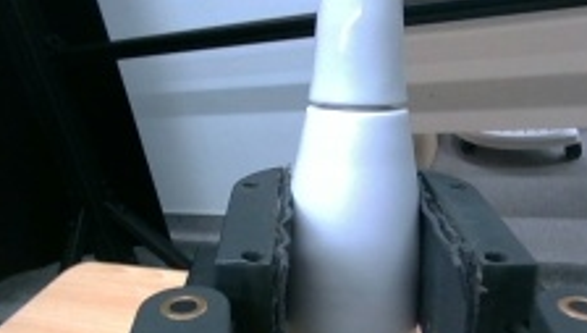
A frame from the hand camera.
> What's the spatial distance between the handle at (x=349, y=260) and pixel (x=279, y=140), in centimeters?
150 cm
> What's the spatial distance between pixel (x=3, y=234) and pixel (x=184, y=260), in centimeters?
48 cm
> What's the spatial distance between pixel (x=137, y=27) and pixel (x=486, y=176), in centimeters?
113 cm
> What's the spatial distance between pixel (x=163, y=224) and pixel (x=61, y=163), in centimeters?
32 cm
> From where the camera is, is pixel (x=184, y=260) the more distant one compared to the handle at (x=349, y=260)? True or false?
true
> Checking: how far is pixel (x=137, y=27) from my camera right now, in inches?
64 in
